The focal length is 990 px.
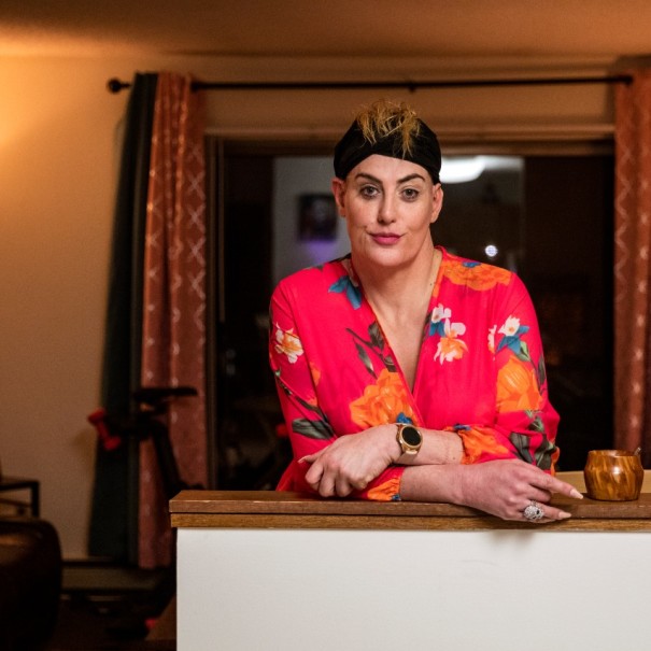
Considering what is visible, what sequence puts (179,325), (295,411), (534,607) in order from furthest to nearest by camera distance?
(179,325)
(295,411)
(534,607)

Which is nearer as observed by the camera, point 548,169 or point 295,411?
point 295,411

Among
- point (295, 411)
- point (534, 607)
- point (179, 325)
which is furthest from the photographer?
point (179, 325)

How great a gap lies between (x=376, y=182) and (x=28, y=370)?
3775 mm

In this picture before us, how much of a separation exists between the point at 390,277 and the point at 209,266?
3.40m

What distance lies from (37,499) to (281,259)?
164 cm

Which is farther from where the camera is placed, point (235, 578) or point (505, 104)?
point (505, 104)

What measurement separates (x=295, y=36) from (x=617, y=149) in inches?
62.8

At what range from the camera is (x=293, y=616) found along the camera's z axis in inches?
46.9

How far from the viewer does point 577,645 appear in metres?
1.17

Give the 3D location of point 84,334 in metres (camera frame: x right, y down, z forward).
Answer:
(-1.19, 0.04, 4.88)

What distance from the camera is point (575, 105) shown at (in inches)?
190

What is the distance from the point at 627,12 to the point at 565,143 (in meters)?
0.97

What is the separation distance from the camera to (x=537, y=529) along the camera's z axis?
118 centimetres

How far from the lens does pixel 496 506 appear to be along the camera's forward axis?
117 centimetres

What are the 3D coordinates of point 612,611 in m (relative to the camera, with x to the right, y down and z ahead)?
(0.34, 0.34, 1.17)

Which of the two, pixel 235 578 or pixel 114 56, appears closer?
pixel 235 578

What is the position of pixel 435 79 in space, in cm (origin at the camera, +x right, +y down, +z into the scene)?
(53, -119, 480)

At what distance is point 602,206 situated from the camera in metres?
4.98

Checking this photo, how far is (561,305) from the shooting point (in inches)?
196

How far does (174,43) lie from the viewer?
182 inches

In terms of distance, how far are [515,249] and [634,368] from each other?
2.78 feet

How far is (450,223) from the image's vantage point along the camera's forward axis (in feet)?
16.1
